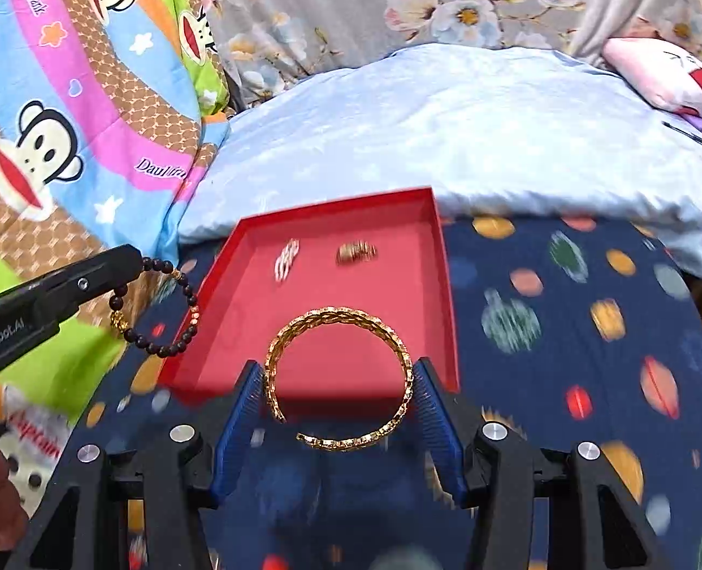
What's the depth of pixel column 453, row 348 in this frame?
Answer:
approximately 202 mm
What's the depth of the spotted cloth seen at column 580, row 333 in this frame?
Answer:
approximately 234 mm
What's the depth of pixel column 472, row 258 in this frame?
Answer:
approximately 325 mm
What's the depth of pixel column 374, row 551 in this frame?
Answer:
approximately 164 mm
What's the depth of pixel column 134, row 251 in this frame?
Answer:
approximately 140 mm
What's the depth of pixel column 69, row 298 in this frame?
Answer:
approximately 94 mm
